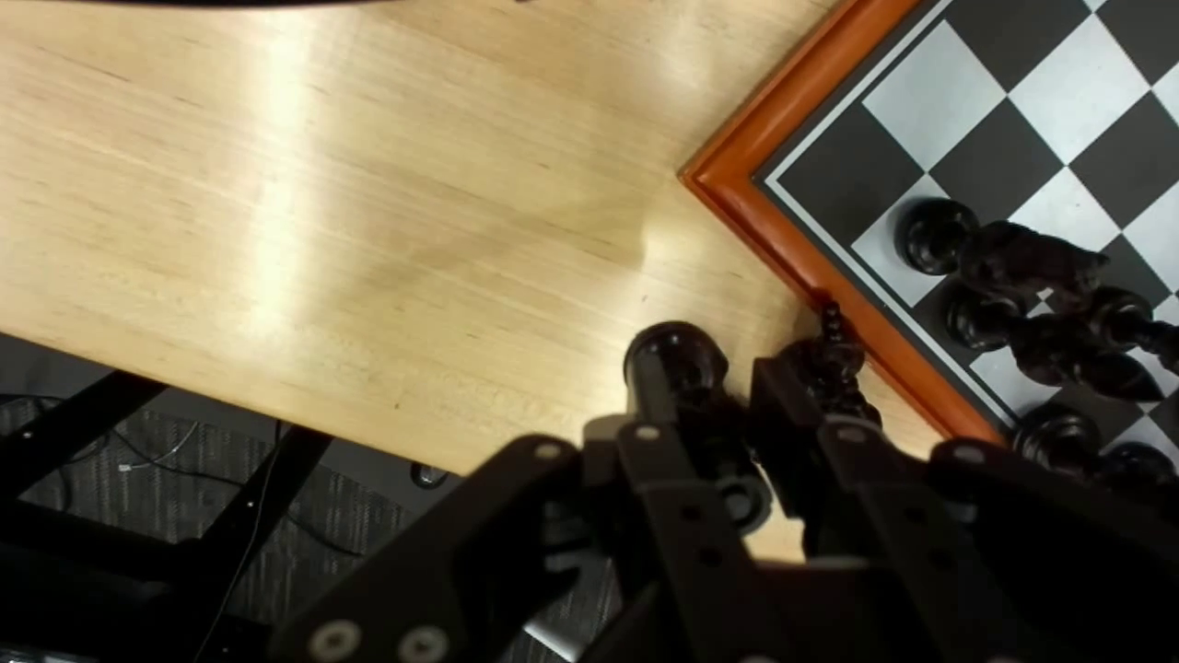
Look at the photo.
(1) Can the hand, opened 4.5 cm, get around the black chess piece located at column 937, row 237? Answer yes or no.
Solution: Yes
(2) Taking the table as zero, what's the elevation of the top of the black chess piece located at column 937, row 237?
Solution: 10.6 cm
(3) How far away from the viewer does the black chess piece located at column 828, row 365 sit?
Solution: 28.0 cm
